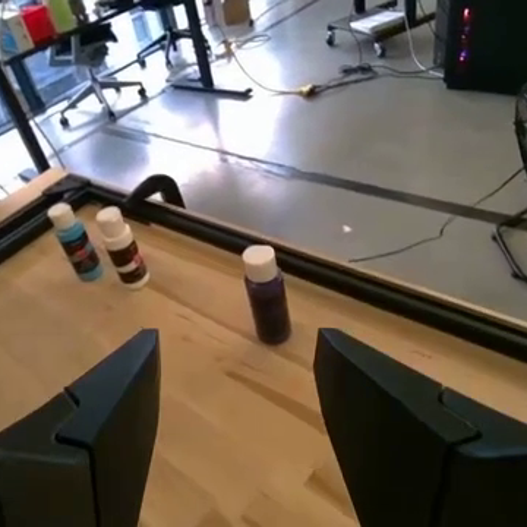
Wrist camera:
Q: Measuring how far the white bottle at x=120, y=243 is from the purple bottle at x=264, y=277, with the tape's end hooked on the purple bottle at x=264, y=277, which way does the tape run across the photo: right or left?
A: left
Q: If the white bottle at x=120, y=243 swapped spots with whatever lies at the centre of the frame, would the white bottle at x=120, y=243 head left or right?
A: right
